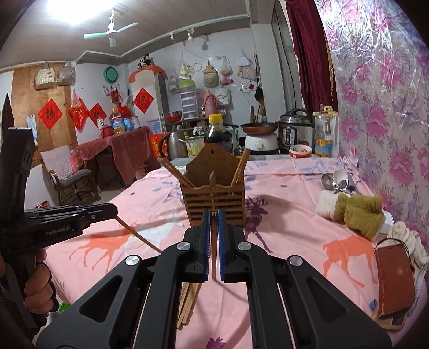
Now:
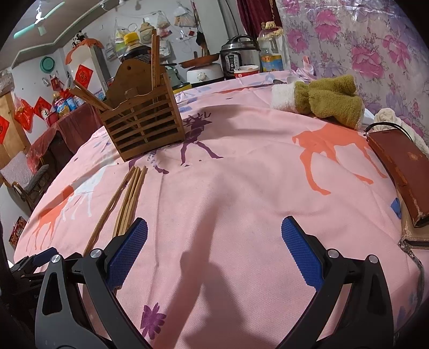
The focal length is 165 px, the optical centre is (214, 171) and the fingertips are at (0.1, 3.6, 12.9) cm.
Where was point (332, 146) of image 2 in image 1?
[348, 256]
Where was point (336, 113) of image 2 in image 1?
[360, 228]
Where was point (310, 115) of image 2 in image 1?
[342, 223]
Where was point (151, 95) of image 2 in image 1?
[229, 189]
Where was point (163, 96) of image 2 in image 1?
[239, 192]
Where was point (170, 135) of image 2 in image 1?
[235, 220]
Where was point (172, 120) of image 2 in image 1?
[241, 211]
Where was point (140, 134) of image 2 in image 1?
[212, 212]
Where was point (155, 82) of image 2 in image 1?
[236, 180]
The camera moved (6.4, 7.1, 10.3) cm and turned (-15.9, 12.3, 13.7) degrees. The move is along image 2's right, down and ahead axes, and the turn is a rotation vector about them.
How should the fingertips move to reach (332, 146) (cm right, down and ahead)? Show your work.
Match in image 1: (348, 256)
Lens distortion: too large to triangulate
Estimated depth ~ 18.7 cm
Right of the camera ~ 16.4 cm
Down from the camera ~ -3.6 cm
From the fingertips = (right, down, depth) - fingertips = (16.4, -3.6, 18.7) - (0.1, 3.6, 12.9) = (16.3, -7.2, 5.8) cm
Between the fingers? no
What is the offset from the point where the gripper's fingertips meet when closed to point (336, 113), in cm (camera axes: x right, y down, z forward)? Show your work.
Match in image 1: (360, 228)
Lens distortion: too large to triangulate
Estimated depth ~ 20.5 cm
Right of the camera ~ 20.0 cm
Down from the camera ~ -9.7 cm
From the fingertips = (right, down, depth) - fingertips = (20.0, -9.7, 20.5) - (0.1, 3.6, 12.9) = (19.9, -13.3, 7.6) cm
Between the fingers? no
